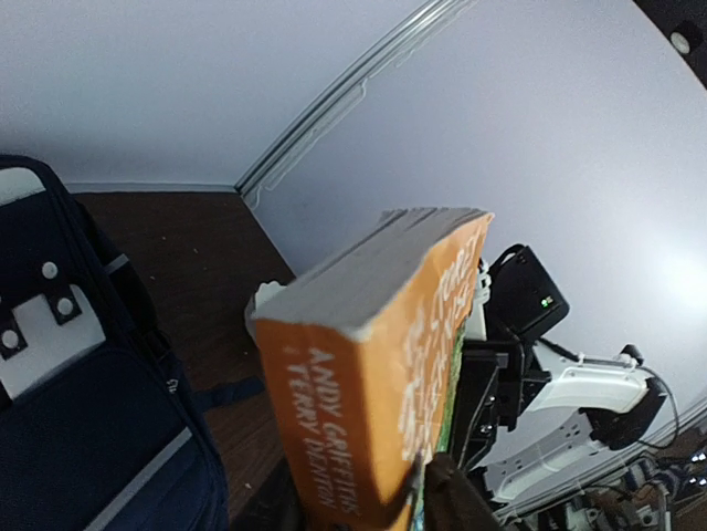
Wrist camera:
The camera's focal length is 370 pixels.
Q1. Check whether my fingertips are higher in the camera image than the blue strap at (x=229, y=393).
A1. no

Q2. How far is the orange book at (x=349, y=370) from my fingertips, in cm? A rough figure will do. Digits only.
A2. 6

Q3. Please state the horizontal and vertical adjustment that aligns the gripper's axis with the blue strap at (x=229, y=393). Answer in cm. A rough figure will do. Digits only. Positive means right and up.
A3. [-18, -23]

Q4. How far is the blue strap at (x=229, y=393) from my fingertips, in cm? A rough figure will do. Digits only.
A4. 41

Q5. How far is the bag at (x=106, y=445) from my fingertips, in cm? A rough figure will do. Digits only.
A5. 25

